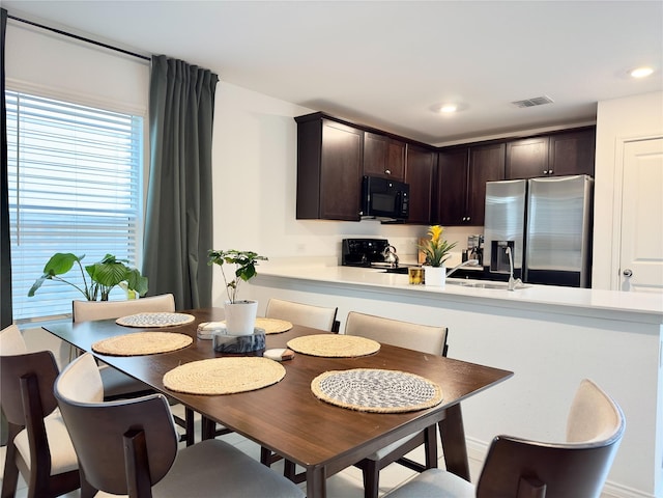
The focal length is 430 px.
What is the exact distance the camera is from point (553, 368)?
2.12 meters

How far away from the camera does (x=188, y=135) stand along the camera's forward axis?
3100mm

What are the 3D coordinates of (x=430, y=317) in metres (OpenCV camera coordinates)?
(0.58, 0.40, 2.53)

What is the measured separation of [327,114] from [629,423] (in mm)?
3137

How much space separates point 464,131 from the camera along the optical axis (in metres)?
4.84

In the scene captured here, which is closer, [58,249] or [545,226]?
[58,249]

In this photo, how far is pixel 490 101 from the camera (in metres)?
3.77

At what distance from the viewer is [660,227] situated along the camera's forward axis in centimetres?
347

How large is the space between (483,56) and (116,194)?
262cm

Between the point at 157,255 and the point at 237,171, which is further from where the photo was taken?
the point at 237,171

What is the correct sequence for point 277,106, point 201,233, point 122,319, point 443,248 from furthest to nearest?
point 277,106, point 201,233, point 443,248, point 122,319

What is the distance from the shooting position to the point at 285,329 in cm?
194

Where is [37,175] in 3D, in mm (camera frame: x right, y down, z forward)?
(-1752, -436, 2578)

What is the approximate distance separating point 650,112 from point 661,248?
109 centimetres

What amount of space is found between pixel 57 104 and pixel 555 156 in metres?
4.17

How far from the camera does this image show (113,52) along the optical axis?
282 centimetres

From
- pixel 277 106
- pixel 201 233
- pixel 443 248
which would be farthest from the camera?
pixel 277 106

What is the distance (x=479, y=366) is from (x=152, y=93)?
2694mm

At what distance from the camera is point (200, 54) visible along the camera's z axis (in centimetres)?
293

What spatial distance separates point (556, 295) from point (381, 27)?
5.82ft

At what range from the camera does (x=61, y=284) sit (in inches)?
107

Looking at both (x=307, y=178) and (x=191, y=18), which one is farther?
(x=307, y=178)

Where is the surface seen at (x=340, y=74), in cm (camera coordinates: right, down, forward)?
(7, -131, 323)
